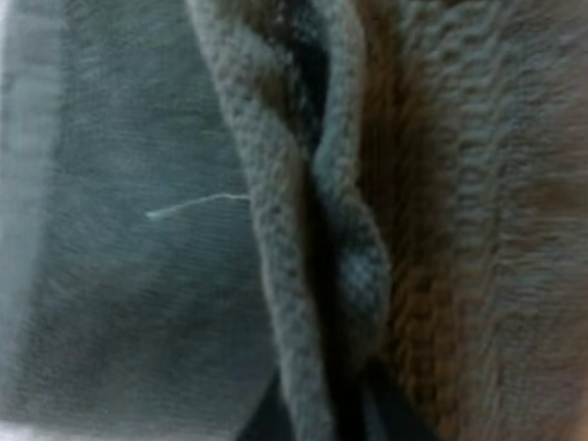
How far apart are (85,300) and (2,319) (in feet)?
0.080

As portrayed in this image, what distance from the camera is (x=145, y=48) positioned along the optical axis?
0.140 metres

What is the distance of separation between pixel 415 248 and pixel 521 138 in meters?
0.033

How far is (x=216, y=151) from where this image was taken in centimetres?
13.9

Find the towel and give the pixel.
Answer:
[330,239]

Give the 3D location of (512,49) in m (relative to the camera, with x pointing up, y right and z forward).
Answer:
(0.037, 0.047, 0.127)

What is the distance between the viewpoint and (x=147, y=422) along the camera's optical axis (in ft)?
0.488

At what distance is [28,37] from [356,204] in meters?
0.090

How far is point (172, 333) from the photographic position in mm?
142

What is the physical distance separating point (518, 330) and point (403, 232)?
0.107 ft

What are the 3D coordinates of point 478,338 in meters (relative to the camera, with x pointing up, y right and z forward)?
(-0.026, 0.040, 0.127)

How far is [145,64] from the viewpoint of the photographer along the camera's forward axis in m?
0.140

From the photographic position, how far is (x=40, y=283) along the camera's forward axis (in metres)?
0.146

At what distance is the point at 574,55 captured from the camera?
5.07 inches

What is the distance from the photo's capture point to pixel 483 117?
0.127 metres
